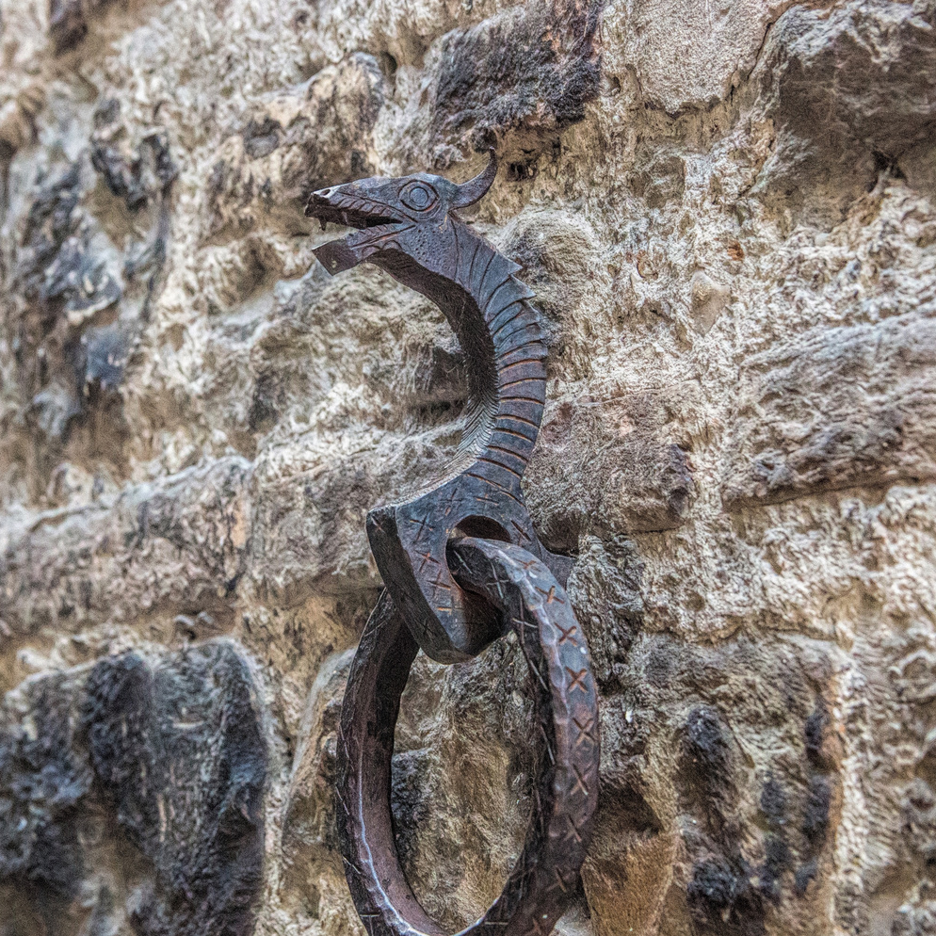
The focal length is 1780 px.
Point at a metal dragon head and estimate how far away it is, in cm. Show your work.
Position in the image: (391, 213)
Endpoints: (314, 248), (492, 182)
Span in pixels = √((492 - 314)² + (248 - 182)²) = 190 px
Physical span ≈ 6.4 cm
Depth = focal length · physical span / span in pixels = 1780 · 6.4 / 190 = 60.0 cm
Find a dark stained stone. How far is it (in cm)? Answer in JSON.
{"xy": [185, 790], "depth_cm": 71.8}
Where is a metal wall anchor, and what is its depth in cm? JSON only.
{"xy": [465, 588], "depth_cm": 58.5}
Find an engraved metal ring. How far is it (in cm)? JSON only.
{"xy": [552, 776], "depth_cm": 53.7}
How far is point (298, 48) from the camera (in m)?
0.75
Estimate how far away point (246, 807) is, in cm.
69.8
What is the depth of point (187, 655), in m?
0.74
